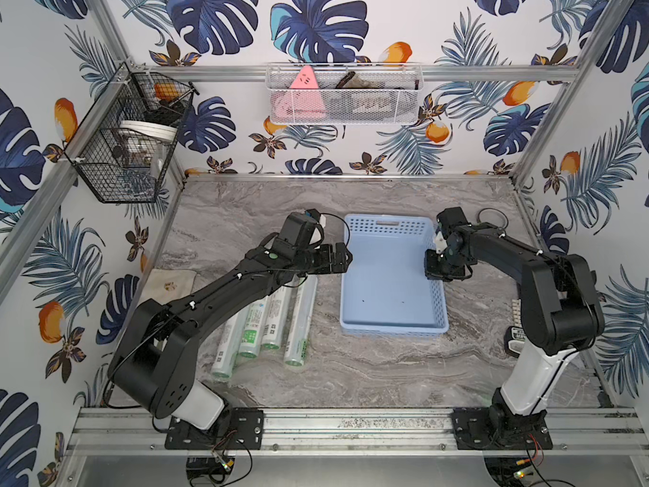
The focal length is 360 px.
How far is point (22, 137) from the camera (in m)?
0.631
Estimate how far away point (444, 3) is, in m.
0.832
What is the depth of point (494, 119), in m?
1.087
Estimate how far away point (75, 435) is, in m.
0.764
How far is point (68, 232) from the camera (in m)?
0.751
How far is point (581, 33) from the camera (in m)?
0.886
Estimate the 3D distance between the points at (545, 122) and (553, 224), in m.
0.309
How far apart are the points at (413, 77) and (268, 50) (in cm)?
38.5
